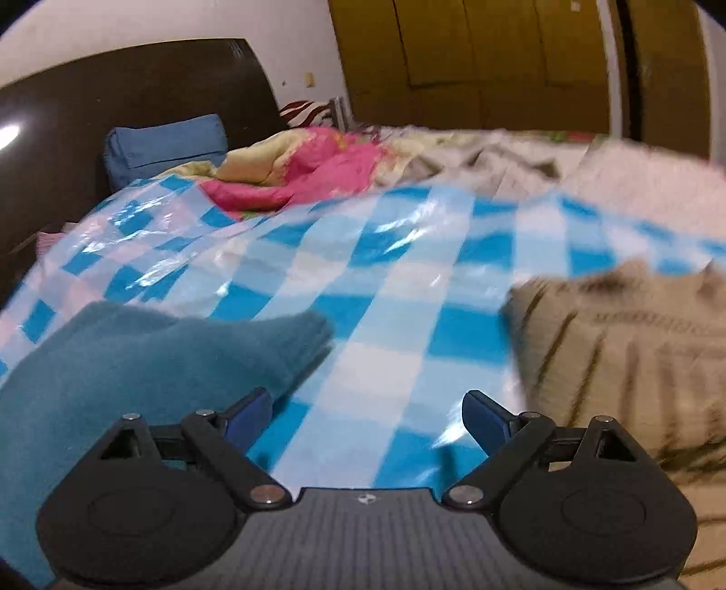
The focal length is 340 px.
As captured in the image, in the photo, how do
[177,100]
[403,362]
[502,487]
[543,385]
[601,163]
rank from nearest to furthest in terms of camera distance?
[502,487] → [543,385] → [403,362] → [601,163] → [177,100]

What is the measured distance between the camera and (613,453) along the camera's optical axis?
74mm

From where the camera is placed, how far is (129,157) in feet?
1.761

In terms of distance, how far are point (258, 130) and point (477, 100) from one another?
130.5 centimetres

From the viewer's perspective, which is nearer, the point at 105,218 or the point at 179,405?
the point at 179,405

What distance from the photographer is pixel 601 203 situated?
341mm

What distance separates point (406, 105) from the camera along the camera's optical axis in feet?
5.719

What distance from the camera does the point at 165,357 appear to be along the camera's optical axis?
0.529ft

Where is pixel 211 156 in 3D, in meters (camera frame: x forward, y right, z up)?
(0.731, -0.398, 0.409)

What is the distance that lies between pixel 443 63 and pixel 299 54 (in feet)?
2.648

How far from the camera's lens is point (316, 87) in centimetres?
151.4

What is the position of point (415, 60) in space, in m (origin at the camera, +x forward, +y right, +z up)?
(1.535, 0.284, 1.487)

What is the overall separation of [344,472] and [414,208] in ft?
0.966

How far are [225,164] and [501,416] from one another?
607mm

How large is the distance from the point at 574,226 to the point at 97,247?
1.957 ft

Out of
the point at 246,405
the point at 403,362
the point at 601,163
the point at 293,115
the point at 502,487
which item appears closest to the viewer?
the point at 502,487

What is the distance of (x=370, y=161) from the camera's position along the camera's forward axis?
0.635 metres

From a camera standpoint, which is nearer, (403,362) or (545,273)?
(403,362)

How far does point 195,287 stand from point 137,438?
0.268 meters

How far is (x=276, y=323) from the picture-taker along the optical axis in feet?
0.679

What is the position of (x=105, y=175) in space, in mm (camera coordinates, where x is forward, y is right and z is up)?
(545, -595, 320)

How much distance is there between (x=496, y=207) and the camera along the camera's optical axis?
0.362m

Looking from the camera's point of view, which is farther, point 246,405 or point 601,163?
point 601,163
